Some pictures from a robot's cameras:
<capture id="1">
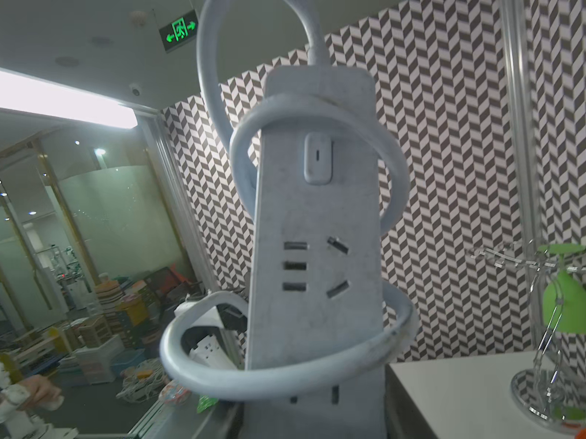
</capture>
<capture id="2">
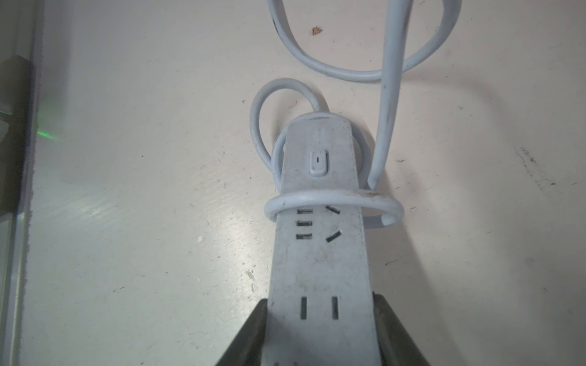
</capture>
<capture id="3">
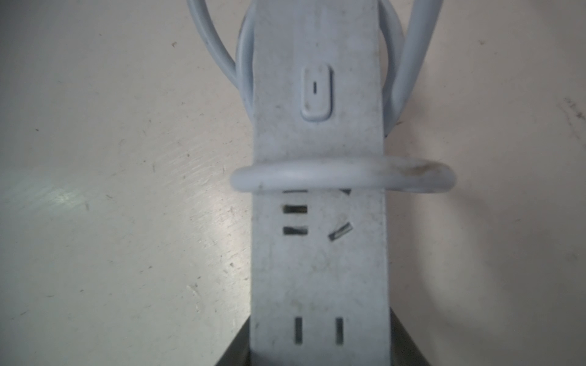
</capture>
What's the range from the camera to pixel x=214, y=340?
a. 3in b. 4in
b
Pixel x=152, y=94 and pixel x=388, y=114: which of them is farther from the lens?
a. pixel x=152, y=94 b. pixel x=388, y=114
a
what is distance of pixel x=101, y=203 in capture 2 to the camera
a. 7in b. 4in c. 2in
a
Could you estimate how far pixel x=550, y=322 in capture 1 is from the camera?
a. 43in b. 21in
b
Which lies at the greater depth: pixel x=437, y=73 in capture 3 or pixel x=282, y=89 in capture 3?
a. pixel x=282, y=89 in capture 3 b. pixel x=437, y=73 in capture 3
b
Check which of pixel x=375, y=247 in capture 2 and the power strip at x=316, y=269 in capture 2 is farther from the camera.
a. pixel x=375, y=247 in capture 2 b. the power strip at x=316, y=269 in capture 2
a
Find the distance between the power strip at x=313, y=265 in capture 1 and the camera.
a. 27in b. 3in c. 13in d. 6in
b
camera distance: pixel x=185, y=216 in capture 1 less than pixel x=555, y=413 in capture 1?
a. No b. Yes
a
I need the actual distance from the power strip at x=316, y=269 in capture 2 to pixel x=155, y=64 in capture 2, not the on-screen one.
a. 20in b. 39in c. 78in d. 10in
d
